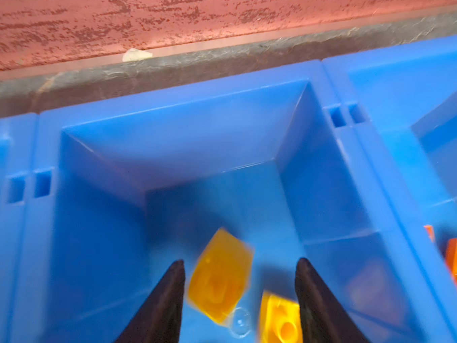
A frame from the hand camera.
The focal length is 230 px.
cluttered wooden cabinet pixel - cluttered wooden cabinet not found
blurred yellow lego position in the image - x=220, y=277
